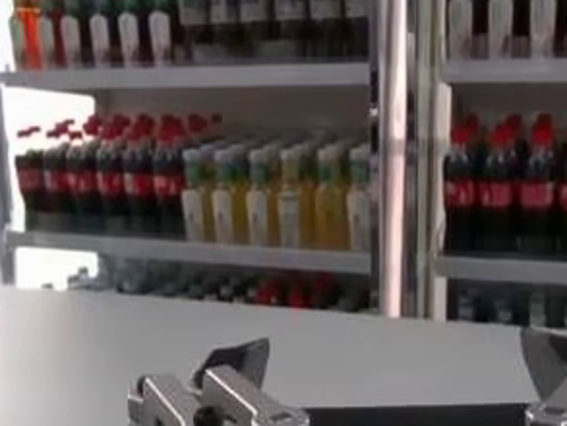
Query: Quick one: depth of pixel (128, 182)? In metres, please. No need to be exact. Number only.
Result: 1.4
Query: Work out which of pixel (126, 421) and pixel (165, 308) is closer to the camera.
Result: pixel (126, 421)
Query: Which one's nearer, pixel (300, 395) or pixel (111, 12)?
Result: pixel (300, 395)
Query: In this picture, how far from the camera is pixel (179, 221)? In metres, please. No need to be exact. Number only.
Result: 1.4
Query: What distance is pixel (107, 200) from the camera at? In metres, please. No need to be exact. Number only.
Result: 1.5
